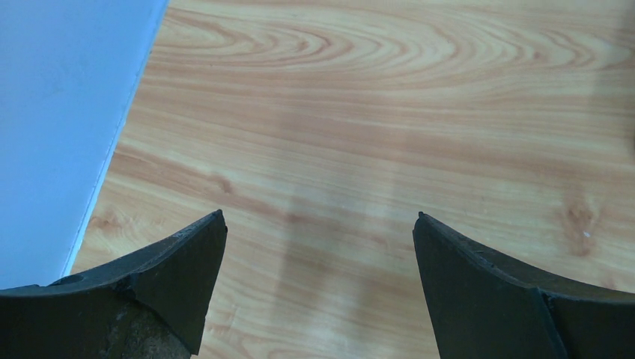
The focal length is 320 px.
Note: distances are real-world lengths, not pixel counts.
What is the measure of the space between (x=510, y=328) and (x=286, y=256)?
147 millimetres

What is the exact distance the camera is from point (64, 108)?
267 millimetres

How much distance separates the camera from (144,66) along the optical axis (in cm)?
27.6

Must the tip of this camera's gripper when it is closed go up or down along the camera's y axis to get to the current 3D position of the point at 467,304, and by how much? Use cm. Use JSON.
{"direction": "down", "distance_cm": 1.8}

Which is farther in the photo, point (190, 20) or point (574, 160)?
point (190, 20)

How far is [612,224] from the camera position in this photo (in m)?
0.159

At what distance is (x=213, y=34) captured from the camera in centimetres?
26.1

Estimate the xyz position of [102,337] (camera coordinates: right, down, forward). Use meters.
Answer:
(-0.044, 0.031, 0.064)

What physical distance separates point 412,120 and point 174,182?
17.5 centimetres

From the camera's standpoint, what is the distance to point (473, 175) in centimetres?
18.3

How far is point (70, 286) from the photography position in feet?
0.216

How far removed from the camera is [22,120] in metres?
0.247

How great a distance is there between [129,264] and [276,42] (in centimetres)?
20.2

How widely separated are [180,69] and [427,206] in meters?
0.220

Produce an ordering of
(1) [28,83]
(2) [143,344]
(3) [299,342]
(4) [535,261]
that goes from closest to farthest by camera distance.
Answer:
(2) [143,344] < (4) [535,261] < (3) [299,342] < (1) [28,83]

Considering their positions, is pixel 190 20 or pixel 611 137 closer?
pixel 611 137

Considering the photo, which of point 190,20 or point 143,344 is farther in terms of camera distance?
point 190,20

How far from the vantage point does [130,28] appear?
285 millimetres

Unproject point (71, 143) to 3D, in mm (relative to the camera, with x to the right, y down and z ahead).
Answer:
(-214, -33, 272)

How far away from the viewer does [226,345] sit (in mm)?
203

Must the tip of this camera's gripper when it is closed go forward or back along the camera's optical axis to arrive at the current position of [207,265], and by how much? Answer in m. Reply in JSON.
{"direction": "back", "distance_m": 0.028}

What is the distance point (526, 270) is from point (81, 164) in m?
0.323

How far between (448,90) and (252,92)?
0.135 metres

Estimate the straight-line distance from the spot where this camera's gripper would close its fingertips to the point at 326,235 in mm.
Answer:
53

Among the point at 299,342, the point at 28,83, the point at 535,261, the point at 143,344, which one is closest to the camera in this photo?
the point at 143,344

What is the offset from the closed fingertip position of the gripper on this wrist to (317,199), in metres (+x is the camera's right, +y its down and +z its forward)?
(-0.003, -0.007, 0.057)

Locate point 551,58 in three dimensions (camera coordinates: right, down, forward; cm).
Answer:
(13.1, -7.1, 18.3)
